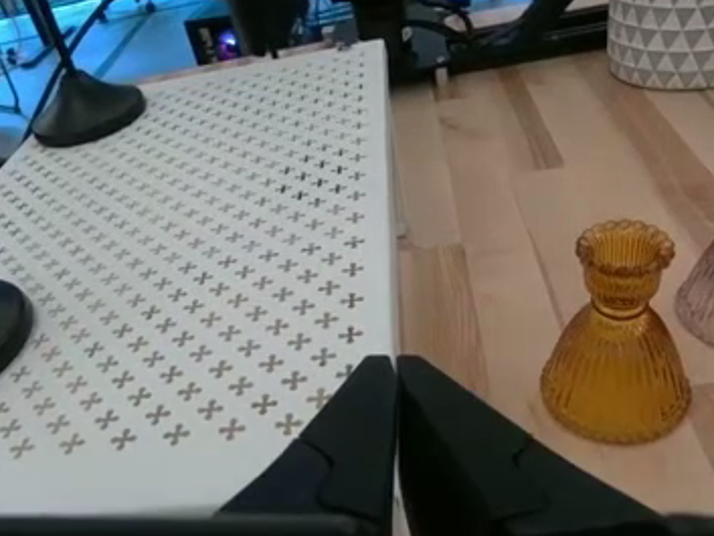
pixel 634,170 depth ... 20.3 inches
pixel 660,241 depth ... 11.6 inches
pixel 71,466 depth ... 7.0 inches
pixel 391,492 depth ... 2.6 inches
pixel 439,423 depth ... 3.1 inches
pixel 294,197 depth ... 10.9 inches
